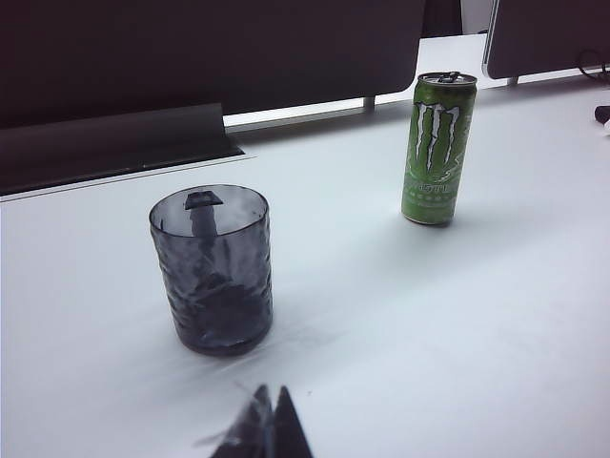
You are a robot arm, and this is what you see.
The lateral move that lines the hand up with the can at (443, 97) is 123 mm right.
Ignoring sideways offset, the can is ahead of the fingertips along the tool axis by 336 mm.
